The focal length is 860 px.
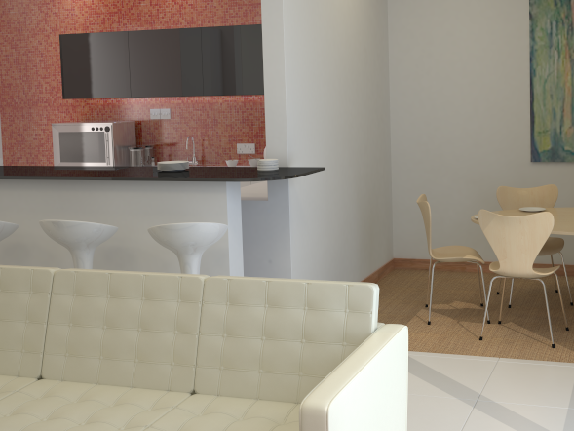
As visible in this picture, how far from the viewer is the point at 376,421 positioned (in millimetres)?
3242

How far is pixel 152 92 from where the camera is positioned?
8.61m

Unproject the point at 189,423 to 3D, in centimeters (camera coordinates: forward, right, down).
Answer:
(348, -38, 81)

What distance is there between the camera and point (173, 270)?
5566 mm

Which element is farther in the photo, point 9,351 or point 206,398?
point 9,351

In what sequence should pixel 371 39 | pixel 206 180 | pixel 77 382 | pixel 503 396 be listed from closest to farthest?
1. pixel 77 382
2. pixel 503 396
3. pixel 206 180
4. pixel 371 39

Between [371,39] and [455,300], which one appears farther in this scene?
[371,39]

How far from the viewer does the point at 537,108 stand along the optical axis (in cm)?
750

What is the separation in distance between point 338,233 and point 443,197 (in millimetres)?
1607

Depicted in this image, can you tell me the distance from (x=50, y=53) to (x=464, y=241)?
4866 mm

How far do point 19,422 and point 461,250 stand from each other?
154 inches

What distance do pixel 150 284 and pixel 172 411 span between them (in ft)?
2.02

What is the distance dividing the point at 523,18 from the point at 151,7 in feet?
12.4

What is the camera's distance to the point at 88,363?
4020 mm

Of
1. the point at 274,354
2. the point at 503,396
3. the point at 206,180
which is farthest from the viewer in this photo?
the point at 206,180

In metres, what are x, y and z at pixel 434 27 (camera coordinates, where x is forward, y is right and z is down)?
(7.77, 1.35, -1.72)

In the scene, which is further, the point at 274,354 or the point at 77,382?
the point at 77,382

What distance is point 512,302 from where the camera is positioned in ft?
22.3

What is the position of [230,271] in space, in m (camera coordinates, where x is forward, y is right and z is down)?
(5.42, -0.34, 0.34)

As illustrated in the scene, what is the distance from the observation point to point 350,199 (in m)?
7.04

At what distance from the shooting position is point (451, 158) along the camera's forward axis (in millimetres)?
7892

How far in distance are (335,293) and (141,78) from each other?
219 inches

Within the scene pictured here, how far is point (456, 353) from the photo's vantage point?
5.61 metres
